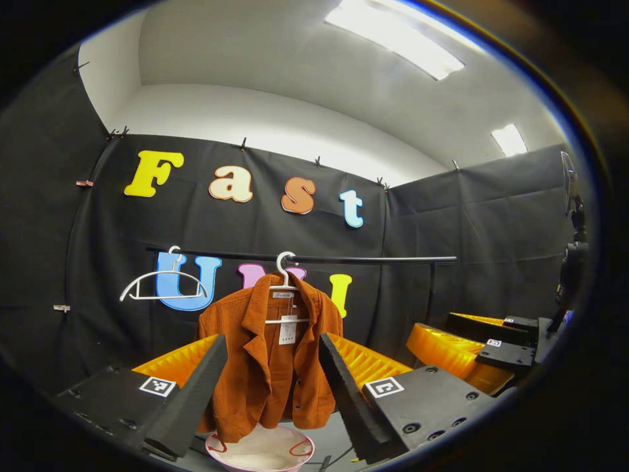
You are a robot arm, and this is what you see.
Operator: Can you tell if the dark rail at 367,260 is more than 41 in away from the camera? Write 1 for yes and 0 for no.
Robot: 0
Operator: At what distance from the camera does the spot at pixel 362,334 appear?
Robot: 1.078 m.
